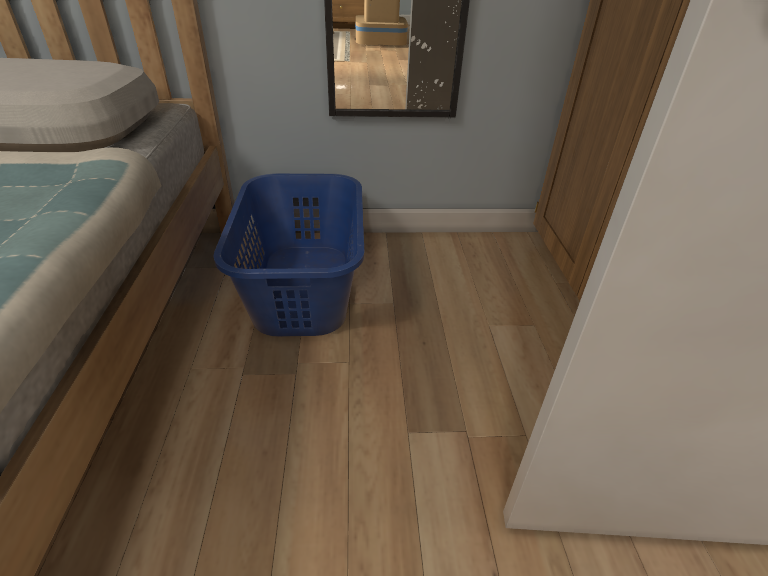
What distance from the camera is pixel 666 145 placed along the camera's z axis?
458mm

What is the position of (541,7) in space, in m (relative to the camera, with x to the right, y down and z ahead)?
(0.471, -0.838, 1.408)

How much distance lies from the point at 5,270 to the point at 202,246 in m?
1.089

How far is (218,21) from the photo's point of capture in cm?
138.5

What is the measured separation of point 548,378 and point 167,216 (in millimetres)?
1075

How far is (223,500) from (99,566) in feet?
0.764

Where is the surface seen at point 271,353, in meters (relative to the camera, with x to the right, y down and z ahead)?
(-0.313, 0.182, 1.312)

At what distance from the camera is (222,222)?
1730mm

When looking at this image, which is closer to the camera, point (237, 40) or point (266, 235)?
point (237, 40)

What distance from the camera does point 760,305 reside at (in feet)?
1.868

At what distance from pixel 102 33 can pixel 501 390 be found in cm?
150.2

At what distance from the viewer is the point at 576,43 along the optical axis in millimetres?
1474

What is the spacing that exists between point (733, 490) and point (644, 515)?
154 mm

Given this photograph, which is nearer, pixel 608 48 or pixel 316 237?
pixel 608 48

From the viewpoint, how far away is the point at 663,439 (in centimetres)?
73.8

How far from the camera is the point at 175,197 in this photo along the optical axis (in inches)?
49.93

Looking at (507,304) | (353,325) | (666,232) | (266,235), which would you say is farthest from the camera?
(266,235)

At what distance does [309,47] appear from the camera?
1.440 meters

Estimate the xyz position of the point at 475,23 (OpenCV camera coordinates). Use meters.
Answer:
(0.277, -0.800, 1.424)

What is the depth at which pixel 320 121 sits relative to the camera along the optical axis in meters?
1.579

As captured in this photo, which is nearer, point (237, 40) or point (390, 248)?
point (237, 40)

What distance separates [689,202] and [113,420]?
1222 mm

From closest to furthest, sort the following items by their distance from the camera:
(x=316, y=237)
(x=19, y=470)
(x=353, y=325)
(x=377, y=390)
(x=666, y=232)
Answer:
(x=666, y=232)
(x=19, y=470)
(x=377, y=390)
(x=353, y=325)
(x=316, y=237)
